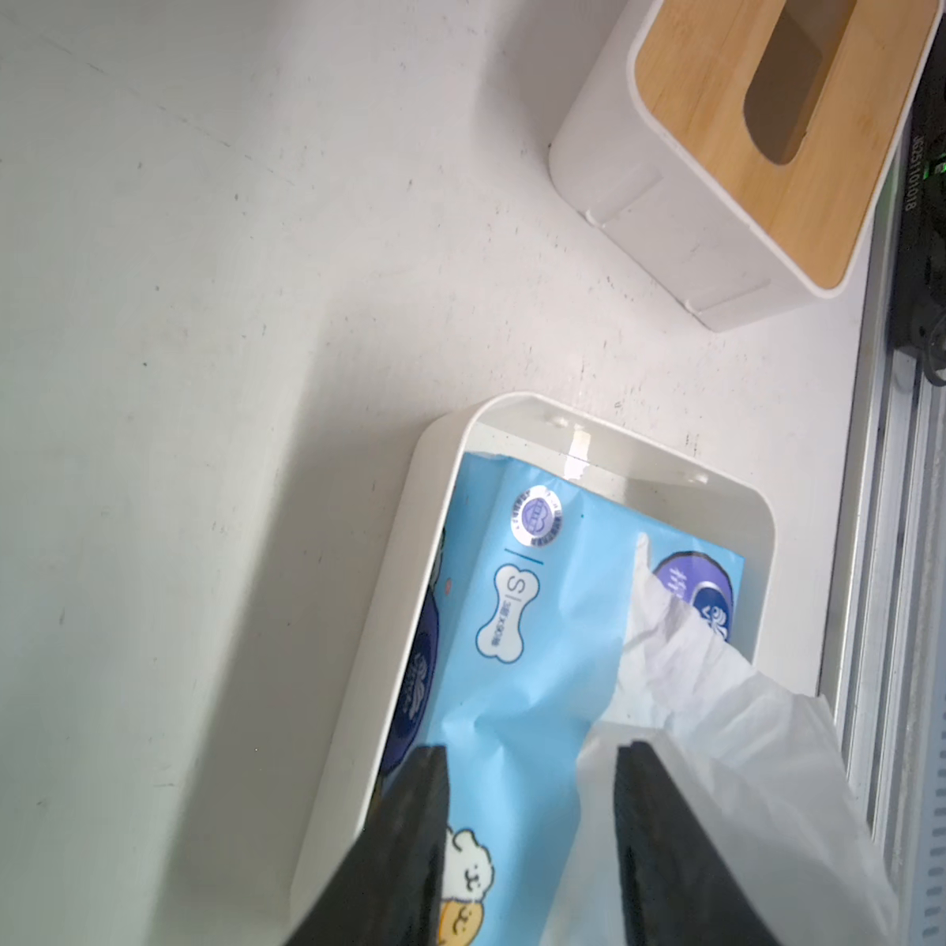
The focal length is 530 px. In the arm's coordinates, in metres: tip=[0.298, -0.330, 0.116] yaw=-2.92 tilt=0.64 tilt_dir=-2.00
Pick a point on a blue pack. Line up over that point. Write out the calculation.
Blue pack: pixel (525, 625)
Going straight down, the gripper lands at: (467, 686)
Error right in the picture ≈ 0.016 m
Error up in the picture ≈ 0.013 m
Picture right, in the arm's axes = (cos(yaw), sin(yaw)) = (cos(-2.92), sin(-2.92)) = (-0.976, -0.220)
Picture up, in the arm's axes = (-sin(yaw), cos(yaw)) = (0.220, -0.976)
Move = error right × picture right + error up × picture up = 0.016 × (-0.976, -0.220) + 0.013 × (0.220, -0.976) = (-0.013, -0.016) m
Goal = tip + move = (0.298, -0.330) + (-0.013, -0.016) = (0.285, -0.346) m
Length of the move = √((-0.013)² + (-0.016)²) = 0.021 m
Lined up before the move (within 0.02 m)? 0.021 ≥ 0.02, so no
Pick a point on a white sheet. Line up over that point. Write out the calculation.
White sheet: pixel (707, 696)
Going straight down, the gripper lands at: (467, 686)
Error right in the picture ≈ 0.070 m
Error up in the picture ≈ -0.012 m
Picture right, in the arm's axes = (cos(yaw), sin(yaw)) = (cos(-2.92), sin(-2.92)) = (-0.976, -0.220)
Picture up, in the arm's axes = (-sin(yaw), cos(yaw)) = (0.220, -0.976)
Move = error right × picture right + error up × picture up = 0.070 × (-0.976, -0.220) + (-0.012) × (0.220, -0.976) = (-0.071, -0.004) m
Goal = tip + move = (0.298, -0.330) + (-0.071, -0.004) = (0.227, -0.334) m
Length of the move = √((-0.071)² + (-0.004)²) = 0.071 m
Lined up before the move (within 0.02 m)? 0.071 ≥ 0.02, so no
